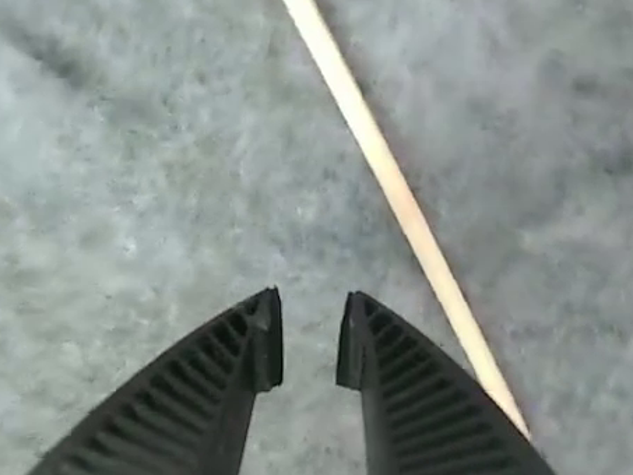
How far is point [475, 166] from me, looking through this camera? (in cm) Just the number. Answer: 15.7
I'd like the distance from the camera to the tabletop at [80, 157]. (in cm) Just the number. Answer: 15.5
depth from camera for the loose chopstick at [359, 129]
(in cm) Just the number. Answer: 15.3
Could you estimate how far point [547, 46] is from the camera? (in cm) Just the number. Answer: 14.9
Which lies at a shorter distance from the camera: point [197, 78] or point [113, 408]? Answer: point [113, 408]
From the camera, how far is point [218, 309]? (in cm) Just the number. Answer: 17.1
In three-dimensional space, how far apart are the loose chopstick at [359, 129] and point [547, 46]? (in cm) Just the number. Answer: 4.8
